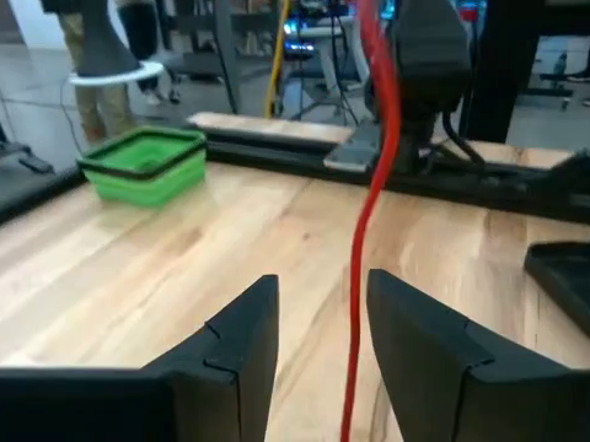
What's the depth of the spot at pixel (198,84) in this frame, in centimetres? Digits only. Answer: 366.0
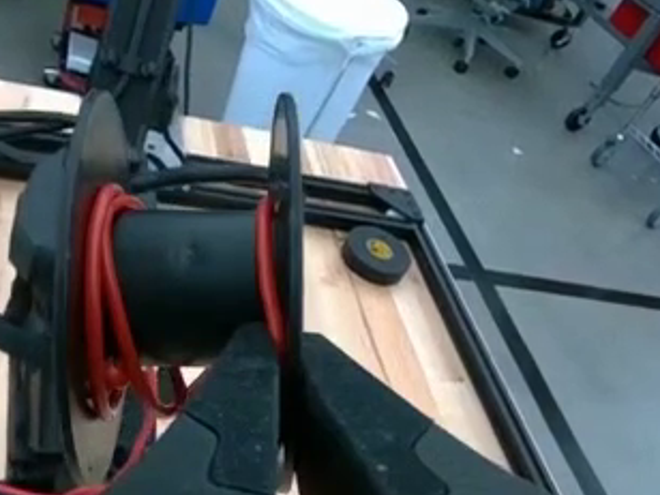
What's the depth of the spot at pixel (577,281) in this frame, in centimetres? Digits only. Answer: 252.3
